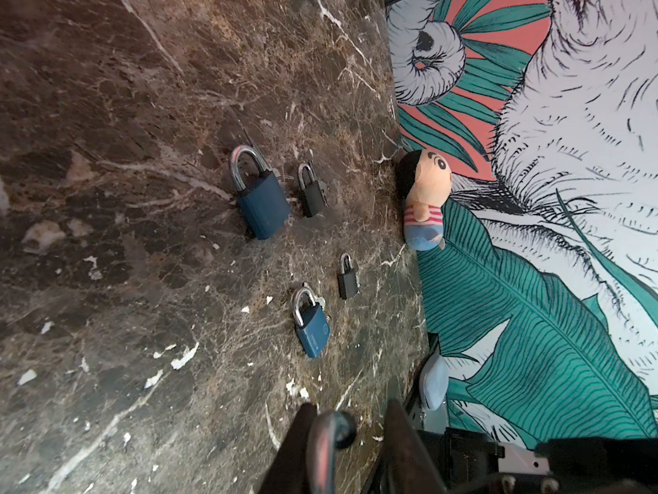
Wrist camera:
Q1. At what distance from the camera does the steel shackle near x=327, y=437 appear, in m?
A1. Estimated at 0.083 m.

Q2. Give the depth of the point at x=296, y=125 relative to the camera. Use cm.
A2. 34.9 cm, roughly.

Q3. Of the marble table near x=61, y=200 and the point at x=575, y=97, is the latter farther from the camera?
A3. Yes

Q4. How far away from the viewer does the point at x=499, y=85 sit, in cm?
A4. About 63.2 cm.

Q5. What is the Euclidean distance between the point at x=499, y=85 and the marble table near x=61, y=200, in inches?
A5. That's roughly 28.3 in.

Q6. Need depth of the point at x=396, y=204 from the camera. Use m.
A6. Approximately 0.612 m.

